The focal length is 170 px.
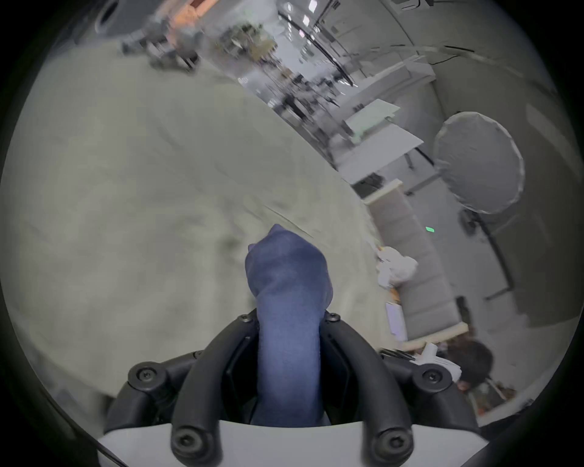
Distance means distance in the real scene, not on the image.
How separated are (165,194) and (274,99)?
4304 millimetres

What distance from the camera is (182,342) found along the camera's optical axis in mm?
140

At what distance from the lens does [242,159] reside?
0.373 metres

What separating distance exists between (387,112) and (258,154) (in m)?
4.112

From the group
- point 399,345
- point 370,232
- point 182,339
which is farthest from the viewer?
point 370,232

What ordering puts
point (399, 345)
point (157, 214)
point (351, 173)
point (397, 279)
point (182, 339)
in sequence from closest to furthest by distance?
point (182, 339)
point (157, 214)
point (399, 345)
point (397, 279)
point (351, 173)

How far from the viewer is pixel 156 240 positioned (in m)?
0.169

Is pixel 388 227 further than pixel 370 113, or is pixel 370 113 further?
pixel 370 113

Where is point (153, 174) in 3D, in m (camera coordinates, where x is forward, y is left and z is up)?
(0.192, 0.206, 0.088)

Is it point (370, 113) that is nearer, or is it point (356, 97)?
point (370, 113)

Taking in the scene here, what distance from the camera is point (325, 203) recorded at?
25.67 inches

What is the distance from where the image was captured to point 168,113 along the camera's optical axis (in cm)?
24.6

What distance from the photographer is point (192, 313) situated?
16.6 cm

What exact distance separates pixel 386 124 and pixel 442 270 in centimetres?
377.3

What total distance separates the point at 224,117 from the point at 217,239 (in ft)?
1.273

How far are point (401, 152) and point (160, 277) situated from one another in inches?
127.51

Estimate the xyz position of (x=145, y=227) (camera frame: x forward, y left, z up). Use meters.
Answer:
(0.162, 0.181, 0.007)

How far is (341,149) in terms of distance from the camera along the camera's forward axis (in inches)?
151.70

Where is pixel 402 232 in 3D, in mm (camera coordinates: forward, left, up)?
(1056, -776, 8)

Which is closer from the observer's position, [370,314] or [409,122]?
[370,314]

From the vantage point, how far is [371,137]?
10.477 feet

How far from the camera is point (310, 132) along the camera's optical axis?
372.4 cm

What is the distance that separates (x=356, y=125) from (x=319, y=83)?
1309 millimetres
